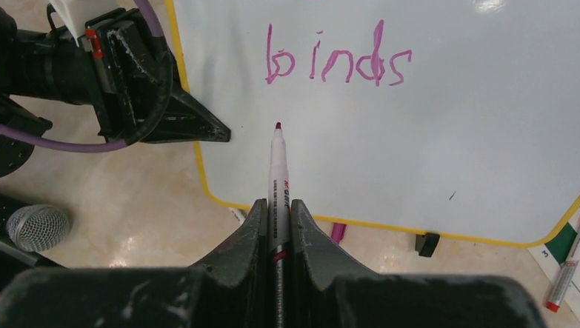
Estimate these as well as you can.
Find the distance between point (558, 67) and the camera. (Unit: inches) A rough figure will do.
About 8 in from the camera.
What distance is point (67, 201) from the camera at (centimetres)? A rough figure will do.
38 cm or so.
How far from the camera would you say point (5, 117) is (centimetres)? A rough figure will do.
Around 25 cm.
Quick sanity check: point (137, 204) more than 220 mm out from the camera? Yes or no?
Yes.
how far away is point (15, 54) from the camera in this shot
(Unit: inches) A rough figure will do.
Roughly 10 in from the viewpoint.
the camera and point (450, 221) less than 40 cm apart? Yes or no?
Yes.
